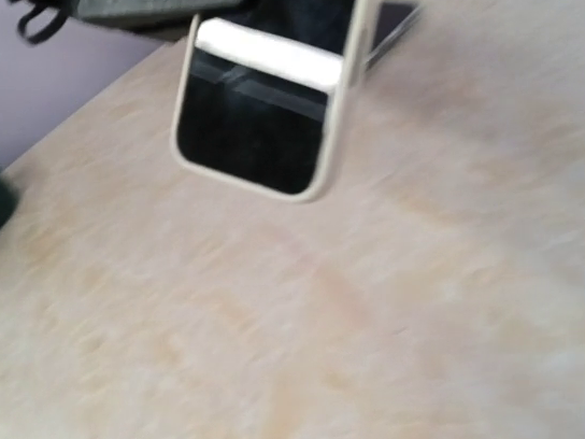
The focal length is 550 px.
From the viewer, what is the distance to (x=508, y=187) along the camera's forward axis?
355mm

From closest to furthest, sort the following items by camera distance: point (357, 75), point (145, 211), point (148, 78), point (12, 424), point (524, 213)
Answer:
point (357, 75), point (524, 213), point (12, 424), point (145, 211), point (148, 78)

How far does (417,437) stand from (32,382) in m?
0.295

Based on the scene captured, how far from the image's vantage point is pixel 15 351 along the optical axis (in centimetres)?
42.5

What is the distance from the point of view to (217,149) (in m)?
0.205

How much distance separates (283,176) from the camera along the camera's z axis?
0.624 feet

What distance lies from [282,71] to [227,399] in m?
0.217

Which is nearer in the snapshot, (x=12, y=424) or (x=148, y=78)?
(x=12, y=424)

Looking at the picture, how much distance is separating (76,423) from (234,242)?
0.176 m

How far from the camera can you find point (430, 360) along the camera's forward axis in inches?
11.70

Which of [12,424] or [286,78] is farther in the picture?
[12,424]

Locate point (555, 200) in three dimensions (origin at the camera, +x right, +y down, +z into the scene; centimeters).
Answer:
(16.9, -1.2, 33.5)

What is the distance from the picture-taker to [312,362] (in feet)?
1.063

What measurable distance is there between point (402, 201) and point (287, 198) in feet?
0.678

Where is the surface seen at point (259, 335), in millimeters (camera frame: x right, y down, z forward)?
(-21, 75, 351)

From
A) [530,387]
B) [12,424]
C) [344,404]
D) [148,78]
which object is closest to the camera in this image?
[530,387]

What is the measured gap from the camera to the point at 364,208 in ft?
1.284

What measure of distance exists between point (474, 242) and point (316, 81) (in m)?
0.199

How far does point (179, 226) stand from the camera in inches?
17.84

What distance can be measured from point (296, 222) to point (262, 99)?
8.66 inches

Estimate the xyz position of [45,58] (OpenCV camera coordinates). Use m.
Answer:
(-0.329, -0.216, 0.677)

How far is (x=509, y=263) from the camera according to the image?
0.319 metres

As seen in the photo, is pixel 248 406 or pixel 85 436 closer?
pixel 248 406
